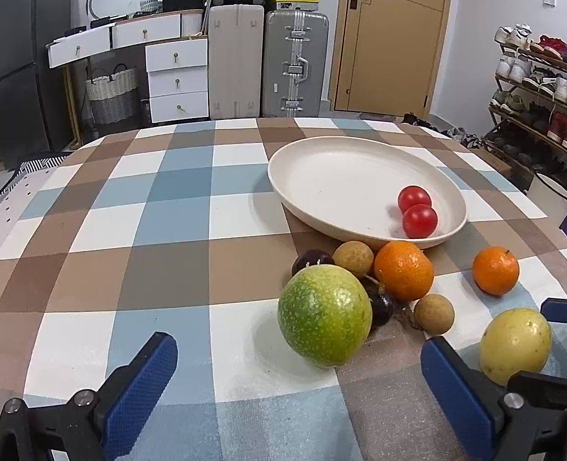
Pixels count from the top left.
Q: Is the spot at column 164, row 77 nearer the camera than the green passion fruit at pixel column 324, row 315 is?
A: No
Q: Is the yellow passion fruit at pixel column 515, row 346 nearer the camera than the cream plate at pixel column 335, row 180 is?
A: Yes
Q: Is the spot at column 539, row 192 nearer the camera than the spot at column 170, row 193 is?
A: No
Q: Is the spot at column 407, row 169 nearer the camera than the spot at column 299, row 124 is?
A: Yes
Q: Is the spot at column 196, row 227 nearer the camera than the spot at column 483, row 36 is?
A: Yes
